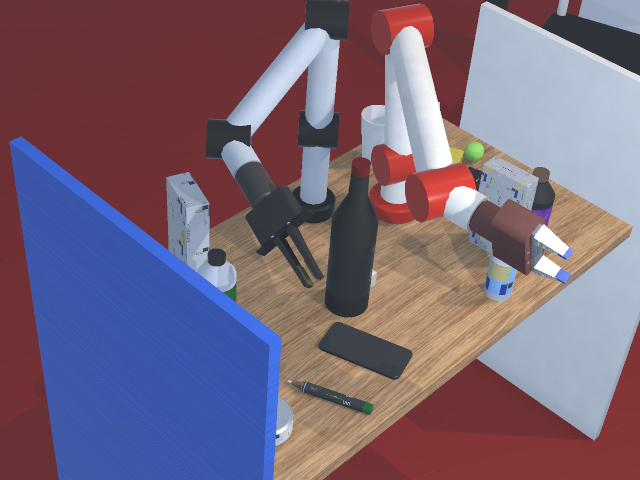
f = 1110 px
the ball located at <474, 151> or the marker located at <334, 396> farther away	The ball
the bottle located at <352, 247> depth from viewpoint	1.79m
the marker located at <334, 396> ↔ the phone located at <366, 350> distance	0.12m
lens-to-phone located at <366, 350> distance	1.83m
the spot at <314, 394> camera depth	1.74m
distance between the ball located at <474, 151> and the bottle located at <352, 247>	0.55m
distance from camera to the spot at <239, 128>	1.79m
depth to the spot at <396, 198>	2.07m
